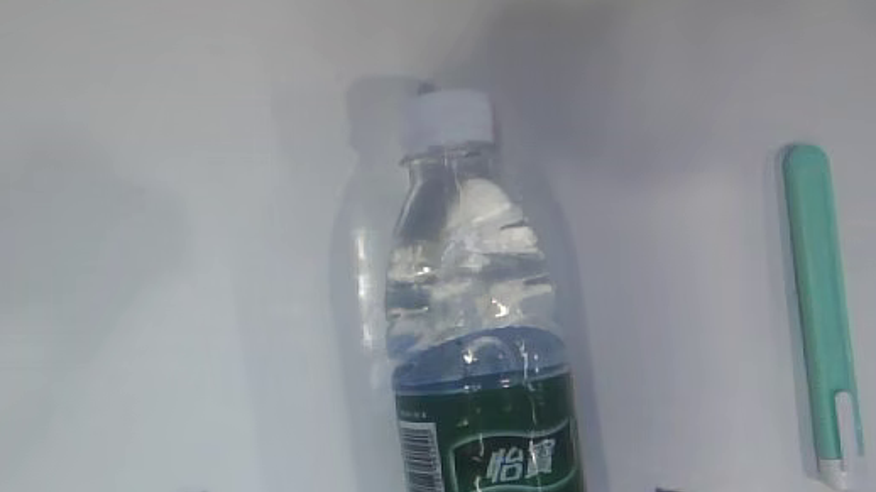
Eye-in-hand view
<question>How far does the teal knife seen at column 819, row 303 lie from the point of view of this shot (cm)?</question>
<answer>about 31.1 centimeters</answer>
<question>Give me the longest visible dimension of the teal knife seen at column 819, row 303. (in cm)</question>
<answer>about 13.1 centimeters</answer>
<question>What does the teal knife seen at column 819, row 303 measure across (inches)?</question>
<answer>about 0.6 inches</answer>
